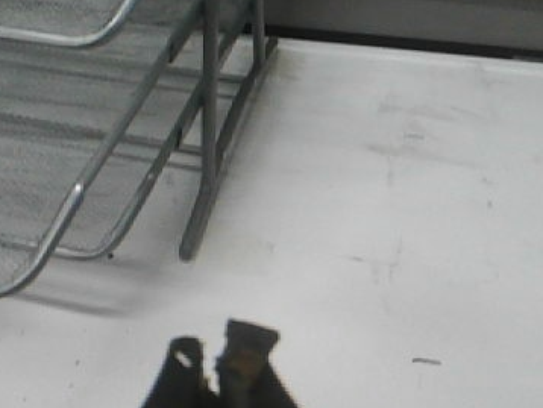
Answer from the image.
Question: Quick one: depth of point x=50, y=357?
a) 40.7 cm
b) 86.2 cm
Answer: a)

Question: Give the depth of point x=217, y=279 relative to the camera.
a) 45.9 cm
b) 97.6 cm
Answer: a)

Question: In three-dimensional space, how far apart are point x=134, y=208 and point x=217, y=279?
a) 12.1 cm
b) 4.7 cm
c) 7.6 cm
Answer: c)

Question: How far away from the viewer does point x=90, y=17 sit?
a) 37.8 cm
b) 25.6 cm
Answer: a)

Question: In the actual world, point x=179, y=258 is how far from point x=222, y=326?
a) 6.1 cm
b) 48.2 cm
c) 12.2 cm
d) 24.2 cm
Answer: a)

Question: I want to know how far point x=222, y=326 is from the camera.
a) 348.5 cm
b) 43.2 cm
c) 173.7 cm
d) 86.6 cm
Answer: b)

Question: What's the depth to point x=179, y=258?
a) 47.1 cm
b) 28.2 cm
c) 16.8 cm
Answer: a)

